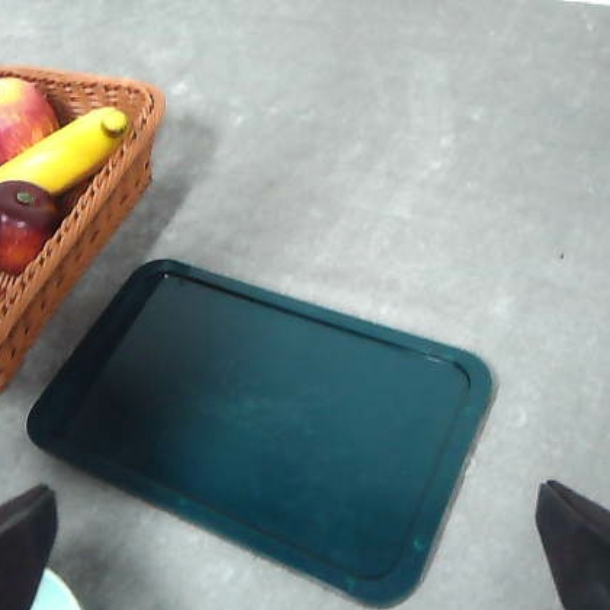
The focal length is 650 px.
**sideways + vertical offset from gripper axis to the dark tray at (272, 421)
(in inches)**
Left: 0.6 inches; down: 4.6 inches.

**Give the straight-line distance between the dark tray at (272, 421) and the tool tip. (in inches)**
11.1 inches.

